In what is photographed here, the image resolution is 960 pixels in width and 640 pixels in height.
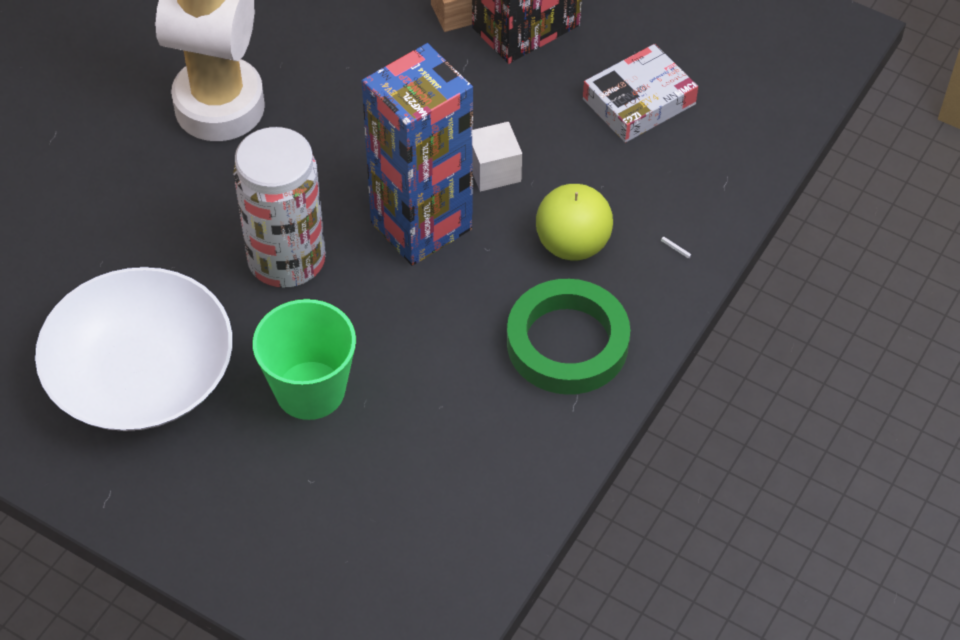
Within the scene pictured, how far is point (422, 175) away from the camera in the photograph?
1655 millimetres

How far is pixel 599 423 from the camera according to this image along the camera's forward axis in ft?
5.423

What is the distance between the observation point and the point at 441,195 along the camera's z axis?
66.85 inches

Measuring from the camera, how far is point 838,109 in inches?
73.40

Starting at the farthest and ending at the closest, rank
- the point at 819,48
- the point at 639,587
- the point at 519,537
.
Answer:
the point at 639,587
the point at 819,48
the point at 519,537

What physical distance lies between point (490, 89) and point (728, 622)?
912 mm

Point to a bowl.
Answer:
(134, 348)

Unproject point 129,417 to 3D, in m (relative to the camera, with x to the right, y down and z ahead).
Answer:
(-0.306, 0.085, 1.643)

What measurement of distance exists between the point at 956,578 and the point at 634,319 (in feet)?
3.235

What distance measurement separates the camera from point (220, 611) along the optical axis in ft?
5.073

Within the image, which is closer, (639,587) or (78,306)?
(78,306)

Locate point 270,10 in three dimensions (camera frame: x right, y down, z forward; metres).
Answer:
(-0.216, -0.319, 1.937)

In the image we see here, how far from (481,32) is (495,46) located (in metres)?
0.024

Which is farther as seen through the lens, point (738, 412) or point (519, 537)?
point (738, 412)

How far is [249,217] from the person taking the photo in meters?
1.657

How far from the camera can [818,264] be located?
279.6cm

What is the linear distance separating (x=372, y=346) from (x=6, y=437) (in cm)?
33.1

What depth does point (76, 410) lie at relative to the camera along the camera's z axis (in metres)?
1.628
